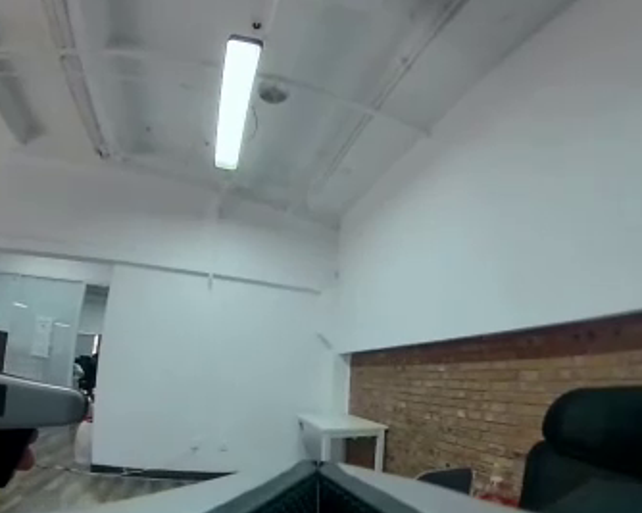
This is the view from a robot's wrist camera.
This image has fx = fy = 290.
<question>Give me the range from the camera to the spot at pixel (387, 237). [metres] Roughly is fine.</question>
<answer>2.46 metres</answer>
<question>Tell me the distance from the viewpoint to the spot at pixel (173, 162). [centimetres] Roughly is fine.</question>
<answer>304 centimetres</answer>
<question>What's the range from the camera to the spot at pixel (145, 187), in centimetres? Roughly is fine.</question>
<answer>295 centimetres</answer>
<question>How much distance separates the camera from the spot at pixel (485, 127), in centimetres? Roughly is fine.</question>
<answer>163 centimetres</answer>
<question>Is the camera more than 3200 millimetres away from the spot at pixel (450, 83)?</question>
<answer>no</answer>
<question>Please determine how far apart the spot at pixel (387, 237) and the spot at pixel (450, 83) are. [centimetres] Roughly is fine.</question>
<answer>125 centimetres</answer>
